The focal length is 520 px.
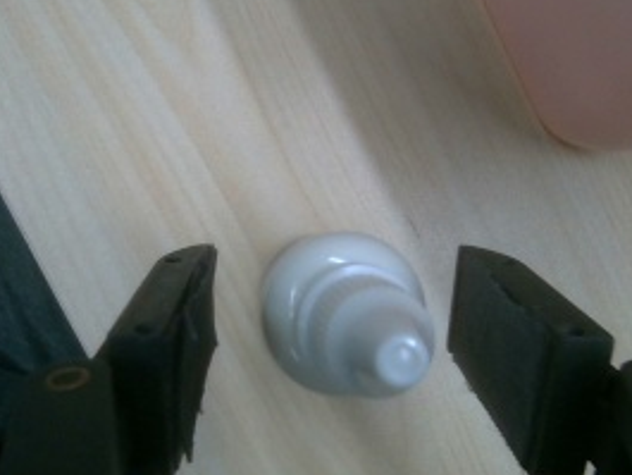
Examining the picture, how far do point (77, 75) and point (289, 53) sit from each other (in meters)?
0.058

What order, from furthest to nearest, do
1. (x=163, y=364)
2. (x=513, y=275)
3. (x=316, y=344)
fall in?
(x=316, y=344) > (x=513, y=275) > (x=163, y=364)

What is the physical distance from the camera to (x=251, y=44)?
0.470 ft

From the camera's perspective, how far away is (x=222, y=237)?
0.143 meters

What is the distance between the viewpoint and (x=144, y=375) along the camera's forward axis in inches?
2.69

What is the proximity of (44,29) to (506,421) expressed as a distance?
144 millimetres

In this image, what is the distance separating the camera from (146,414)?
0.227 ft

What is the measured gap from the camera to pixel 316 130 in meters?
0.146

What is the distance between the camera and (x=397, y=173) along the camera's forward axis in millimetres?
149

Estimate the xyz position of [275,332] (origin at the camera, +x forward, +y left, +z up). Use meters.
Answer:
(0.141, 0.011, -0.026)

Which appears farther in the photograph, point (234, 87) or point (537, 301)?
point (234, 87)

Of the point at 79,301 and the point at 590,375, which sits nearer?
the point at 590,375

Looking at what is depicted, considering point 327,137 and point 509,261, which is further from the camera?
point 327,137

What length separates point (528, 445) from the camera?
0.249ft

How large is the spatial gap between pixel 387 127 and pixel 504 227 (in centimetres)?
4.5

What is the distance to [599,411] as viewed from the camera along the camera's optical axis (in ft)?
0.237

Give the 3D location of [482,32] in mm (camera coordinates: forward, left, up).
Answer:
(151, -47, 58)

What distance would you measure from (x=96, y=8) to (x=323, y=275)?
0.310 ft

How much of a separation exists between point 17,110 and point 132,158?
33 millimetres

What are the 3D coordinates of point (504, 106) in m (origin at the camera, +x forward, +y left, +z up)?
(0.152, -0.054, 0.038)

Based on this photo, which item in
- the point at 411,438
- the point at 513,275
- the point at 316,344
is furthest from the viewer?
the point at 411,438

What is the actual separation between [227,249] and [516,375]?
86 millimetres

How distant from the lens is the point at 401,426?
15.0 centimetres
